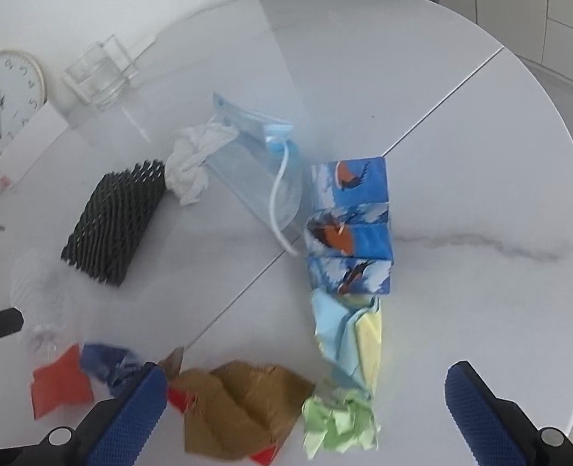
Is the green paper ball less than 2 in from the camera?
no
